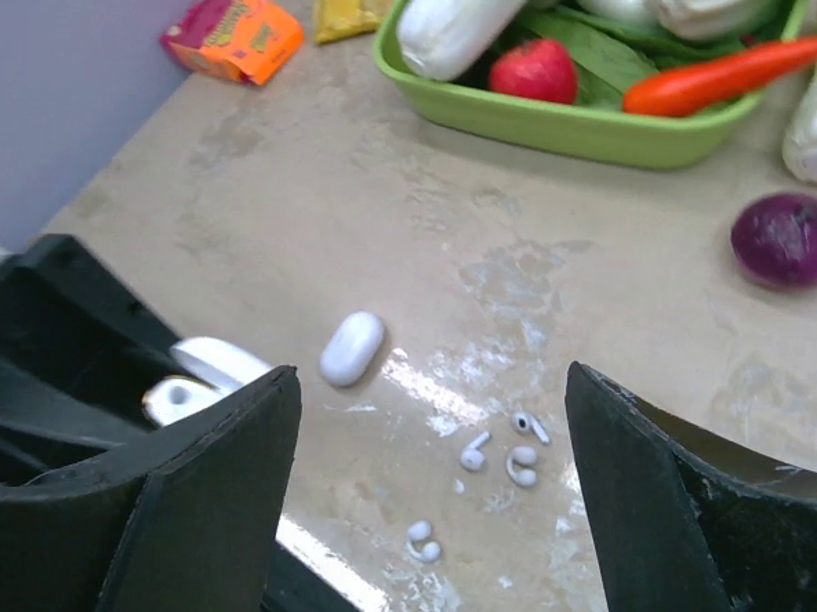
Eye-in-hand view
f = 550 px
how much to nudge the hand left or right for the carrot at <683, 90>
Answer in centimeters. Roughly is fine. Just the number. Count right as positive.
+19
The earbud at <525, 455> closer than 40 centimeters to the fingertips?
yep
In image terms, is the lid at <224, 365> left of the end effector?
yep
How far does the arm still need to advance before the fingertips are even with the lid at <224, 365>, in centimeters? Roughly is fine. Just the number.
4
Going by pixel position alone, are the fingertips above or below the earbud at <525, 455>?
above
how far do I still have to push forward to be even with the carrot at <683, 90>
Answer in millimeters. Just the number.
312
